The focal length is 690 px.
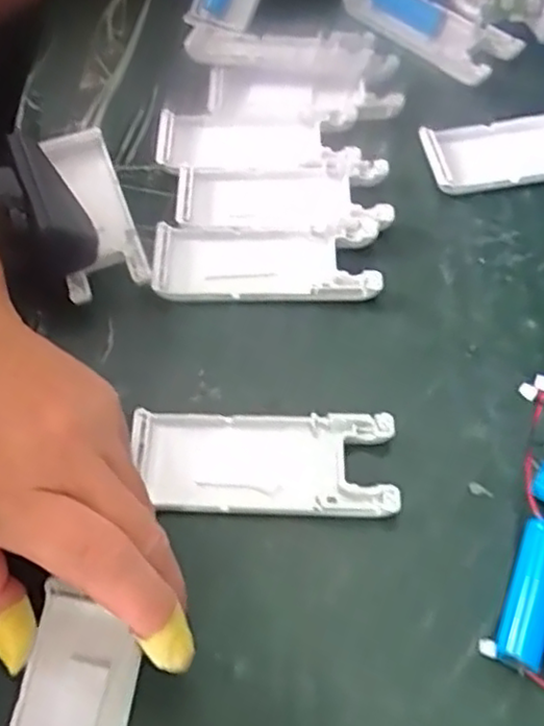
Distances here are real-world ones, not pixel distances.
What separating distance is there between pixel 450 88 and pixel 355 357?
0.570ft

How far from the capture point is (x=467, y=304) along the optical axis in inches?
12.63

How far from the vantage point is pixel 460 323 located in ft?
1.040

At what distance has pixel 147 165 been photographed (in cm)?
35.9

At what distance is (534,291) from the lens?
12.84 inches

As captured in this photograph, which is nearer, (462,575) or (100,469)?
(100,469)

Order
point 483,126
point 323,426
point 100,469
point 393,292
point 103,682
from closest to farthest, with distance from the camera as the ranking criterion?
point 100,469
point 103,682
point 323,426
point 393,292
point 483,126

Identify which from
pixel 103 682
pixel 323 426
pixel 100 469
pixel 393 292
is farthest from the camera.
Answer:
pixel 393 292

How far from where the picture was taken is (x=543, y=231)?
33.8 cm

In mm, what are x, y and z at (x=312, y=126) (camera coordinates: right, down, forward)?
(22, -127, 366)

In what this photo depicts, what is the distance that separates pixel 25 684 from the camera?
0.251 m

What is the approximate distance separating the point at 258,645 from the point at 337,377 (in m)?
0.112

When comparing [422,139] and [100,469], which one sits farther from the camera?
[422,139]

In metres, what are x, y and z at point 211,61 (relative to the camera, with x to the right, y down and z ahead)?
(-0.035, -0.176, 0.390)

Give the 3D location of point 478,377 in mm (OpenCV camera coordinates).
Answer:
(90, 5, 309)

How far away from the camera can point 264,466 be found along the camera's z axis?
290 mm

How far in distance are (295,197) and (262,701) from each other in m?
0.223

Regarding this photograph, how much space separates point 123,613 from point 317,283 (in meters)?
0.171

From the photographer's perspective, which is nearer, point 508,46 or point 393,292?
point 393,292

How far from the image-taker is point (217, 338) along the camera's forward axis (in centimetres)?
31.6

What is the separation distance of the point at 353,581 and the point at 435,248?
0.525 feet

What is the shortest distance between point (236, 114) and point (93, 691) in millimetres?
287

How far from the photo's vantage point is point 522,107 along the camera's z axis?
1.195 feet
